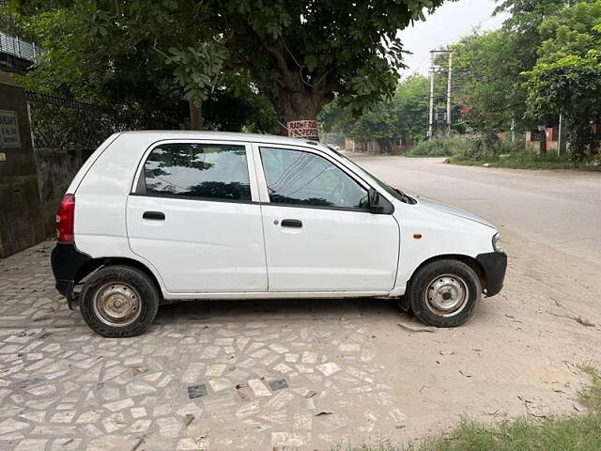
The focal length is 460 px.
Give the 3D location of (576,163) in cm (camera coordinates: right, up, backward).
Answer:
(1267, 283, -2112)

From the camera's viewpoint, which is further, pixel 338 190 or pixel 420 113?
pixel 420 113

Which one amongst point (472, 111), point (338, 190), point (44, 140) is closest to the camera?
point (338, 190)

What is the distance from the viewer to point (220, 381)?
341cm

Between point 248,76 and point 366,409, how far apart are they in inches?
277

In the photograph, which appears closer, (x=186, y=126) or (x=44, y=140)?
(x=44, y=140)

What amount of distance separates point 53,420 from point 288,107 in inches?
204

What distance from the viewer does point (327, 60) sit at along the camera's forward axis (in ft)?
20.4

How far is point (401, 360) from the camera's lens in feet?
12.1

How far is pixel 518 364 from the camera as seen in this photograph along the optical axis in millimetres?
3654

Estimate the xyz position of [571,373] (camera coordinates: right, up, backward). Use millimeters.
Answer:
(2059, -1124, -3492)

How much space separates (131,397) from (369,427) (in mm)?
1635

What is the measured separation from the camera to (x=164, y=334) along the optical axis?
4172 mm

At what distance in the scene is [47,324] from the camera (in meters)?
4.45

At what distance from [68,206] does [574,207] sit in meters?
11.3

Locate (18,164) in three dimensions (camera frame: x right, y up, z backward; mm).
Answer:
(-4317, 927, -7031)

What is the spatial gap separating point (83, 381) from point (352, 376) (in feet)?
6.57

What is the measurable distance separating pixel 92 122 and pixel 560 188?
45.6 ft

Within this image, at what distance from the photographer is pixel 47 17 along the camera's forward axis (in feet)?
34.7

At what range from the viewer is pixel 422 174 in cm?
2317

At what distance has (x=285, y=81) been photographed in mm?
6730

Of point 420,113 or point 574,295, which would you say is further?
point 420,113

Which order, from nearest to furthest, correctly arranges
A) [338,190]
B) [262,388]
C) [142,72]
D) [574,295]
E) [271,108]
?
[262,388] < [338,190] < [574,295] < [142,72] < [271,108]
